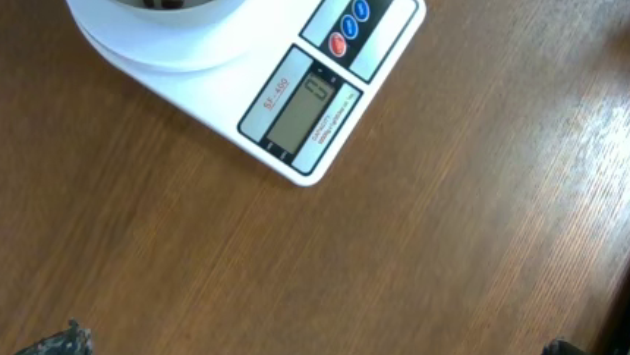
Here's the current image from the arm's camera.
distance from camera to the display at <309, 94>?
31.0cm

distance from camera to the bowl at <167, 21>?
25.7cm

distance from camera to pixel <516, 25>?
34.2cm

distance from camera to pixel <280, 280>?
31.2cm

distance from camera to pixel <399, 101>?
33.1cm

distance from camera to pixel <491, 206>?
32.5cm

